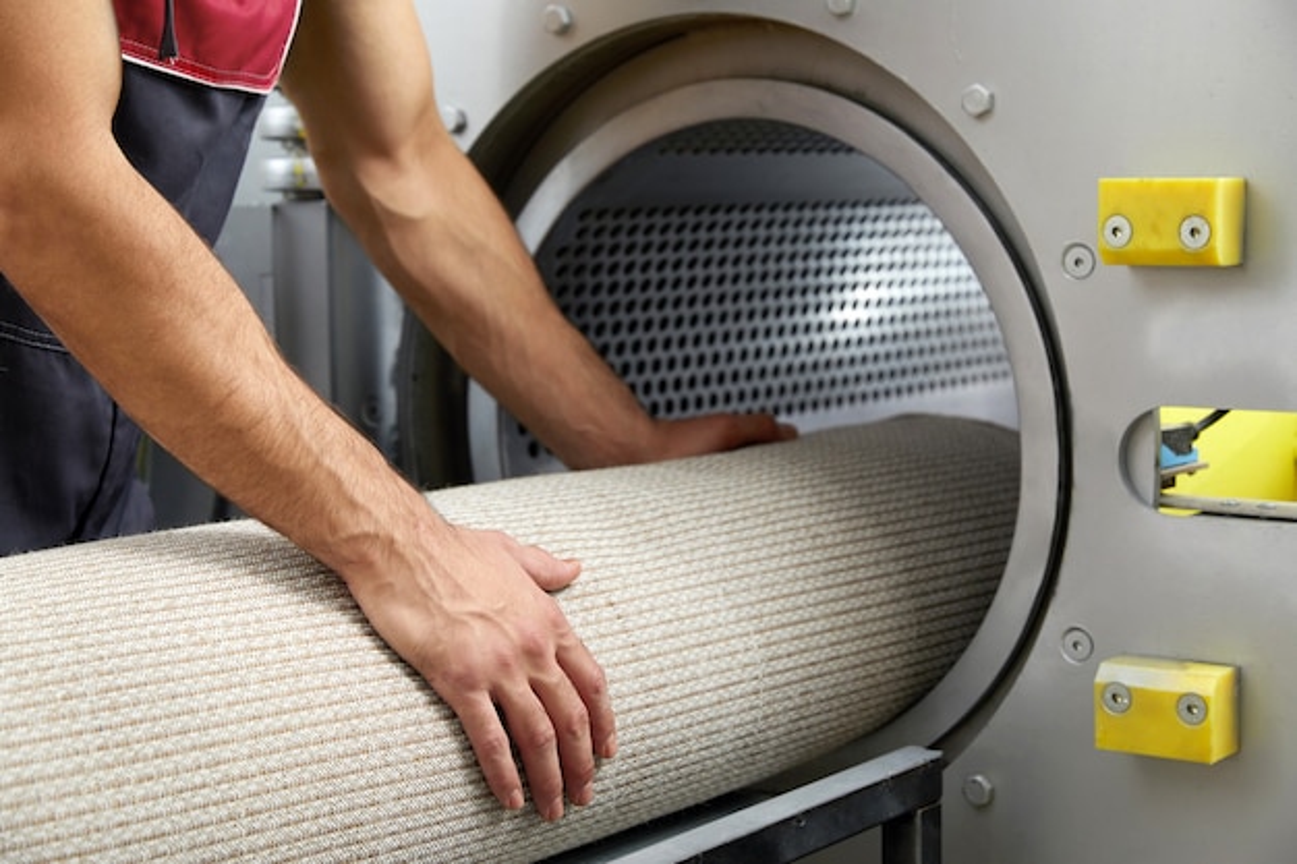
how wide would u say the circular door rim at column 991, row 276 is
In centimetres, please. Approx. 41 cm
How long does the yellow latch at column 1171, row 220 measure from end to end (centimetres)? Approx. 9 cm
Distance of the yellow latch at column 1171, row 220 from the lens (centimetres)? Approx. 173 cm
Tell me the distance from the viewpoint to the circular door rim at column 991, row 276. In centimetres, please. Approx. 188 cm
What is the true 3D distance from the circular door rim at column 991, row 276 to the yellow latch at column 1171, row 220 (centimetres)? Approx. 18 cm
